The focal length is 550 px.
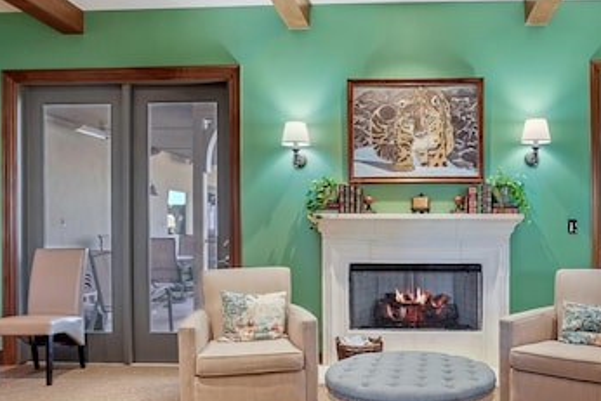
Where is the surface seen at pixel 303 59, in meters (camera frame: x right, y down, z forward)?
(0.05, -1.17, 4.71)

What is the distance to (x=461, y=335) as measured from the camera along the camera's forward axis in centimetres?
420

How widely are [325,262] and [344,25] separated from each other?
1.98 meters

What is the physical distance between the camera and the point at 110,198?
5.13m

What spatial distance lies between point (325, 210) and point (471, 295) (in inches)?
54.3

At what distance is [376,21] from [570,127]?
183 centimetres

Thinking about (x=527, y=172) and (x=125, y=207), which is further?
(x=125, y=207)

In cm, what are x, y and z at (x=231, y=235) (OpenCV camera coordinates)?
(-55, 30, 478)

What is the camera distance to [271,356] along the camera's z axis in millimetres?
3266

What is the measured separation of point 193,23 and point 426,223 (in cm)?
260

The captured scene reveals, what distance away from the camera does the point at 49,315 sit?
467 centimetres

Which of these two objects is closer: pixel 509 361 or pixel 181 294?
pixel 509 361

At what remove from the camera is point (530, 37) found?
4.34 metres

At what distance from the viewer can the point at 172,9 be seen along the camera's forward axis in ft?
16.3

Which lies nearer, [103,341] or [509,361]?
[509,361]

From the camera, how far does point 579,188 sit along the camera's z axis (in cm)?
419

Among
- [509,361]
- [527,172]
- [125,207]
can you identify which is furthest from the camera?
[125,207]

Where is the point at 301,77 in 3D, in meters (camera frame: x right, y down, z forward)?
(0.03, -1.03, 4.70)

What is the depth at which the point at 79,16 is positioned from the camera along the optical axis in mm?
5053

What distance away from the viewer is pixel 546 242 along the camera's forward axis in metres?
4.23

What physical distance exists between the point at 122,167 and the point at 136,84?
0.74 meters

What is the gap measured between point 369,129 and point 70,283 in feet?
8.92

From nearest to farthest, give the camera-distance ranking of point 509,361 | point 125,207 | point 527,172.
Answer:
point 509,361, point 527,172, point 125,207
